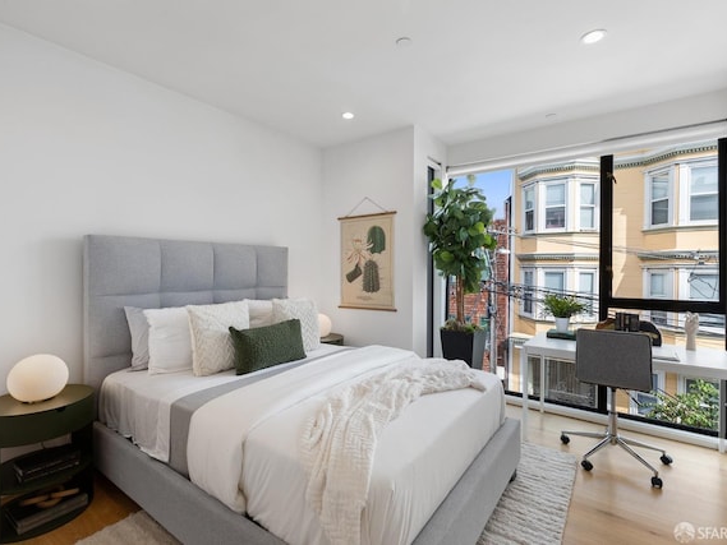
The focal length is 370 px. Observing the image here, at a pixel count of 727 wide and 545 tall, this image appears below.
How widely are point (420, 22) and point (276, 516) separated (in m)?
2.54

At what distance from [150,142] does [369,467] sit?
2716 mm

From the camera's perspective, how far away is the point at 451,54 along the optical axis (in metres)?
2.42

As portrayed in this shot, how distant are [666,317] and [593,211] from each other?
3.52 feet

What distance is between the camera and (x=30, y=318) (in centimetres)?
215

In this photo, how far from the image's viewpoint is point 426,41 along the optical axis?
2286 mm

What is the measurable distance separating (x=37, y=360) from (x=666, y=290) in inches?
176

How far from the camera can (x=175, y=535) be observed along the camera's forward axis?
1.66 meters

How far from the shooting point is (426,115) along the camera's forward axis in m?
3.38

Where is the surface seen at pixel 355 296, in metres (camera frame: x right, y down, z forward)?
(-0.09, 0.26, 3.97)

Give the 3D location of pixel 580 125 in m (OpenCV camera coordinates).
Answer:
(1.97, -1.34, 3.44)

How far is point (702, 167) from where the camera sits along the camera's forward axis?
306 cm

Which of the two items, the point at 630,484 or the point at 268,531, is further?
the point at 630,484

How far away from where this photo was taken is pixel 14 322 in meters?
2.10

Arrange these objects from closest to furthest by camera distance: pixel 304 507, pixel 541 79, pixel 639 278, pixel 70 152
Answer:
pixel 304 507
pixel 70 152
pixel 541 79
pixel 639 278

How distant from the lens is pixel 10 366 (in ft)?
6.86

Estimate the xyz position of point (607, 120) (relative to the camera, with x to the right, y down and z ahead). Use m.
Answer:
(2.13, -1.33, 3.31)

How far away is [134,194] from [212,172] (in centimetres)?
68

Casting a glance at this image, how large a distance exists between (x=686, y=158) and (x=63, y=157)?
4.61 meters

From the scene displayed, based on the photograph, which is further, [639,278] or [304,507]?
[639,278]

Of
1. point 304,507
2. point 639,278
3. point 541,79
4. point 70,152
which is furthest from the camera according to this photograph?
point 639,278

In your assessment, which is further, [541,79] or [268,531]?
[541,79]

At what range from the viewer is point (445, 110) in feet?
10.8
